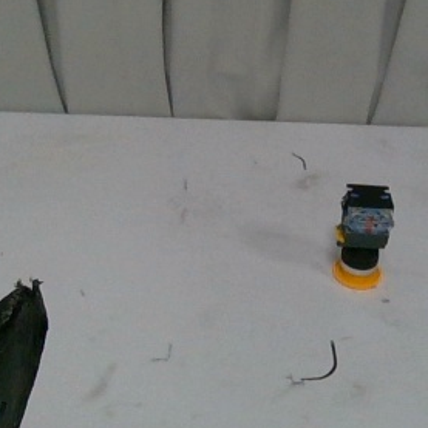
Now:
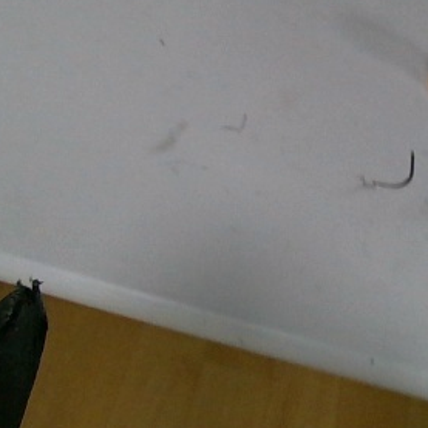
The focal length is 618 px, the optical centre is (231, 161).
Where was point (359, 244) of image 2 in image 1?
out of view
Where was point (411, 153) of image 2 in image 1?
[331, 342]
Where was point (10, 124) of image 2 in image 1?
out of view
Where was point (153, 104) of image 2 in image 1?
[81, 353]
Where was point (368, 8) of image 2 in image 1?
[265, 220]
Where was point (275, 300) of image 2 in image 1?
out of view
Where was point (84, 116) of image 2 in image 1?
hidden
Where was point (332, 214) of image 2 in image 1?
[269, 420]
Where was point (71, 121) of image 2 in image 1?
hidden
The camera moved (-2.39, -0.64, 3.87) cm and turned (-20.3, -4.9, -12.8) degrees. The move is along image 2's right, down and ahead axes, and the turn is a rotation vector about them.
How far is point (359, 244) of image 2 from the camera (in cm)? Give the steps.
In image 1: out of view, so can't triangulate
Depth ≈ 35.6 cm
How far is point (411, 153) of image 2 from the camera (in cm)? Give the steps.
In image 1: (331, 342)
Lens distortion: small
With the camera's turn undone = (331, 342) rotated by (20.3, 4.9, 12.8) degrees = (363, 144)
Disparity in x = 363 - 411 = -48 px
Pixels from centre = 363 - 231 = 132 px
Depth = (focal length * move right - pixels from centre * move ahead) / disparity = (618 * (-2.39) - 132 * 3.87) / (-48) = (-1477.02 - 510.84) / (-48) = -1987.86 / (-48) = 41.4 cm
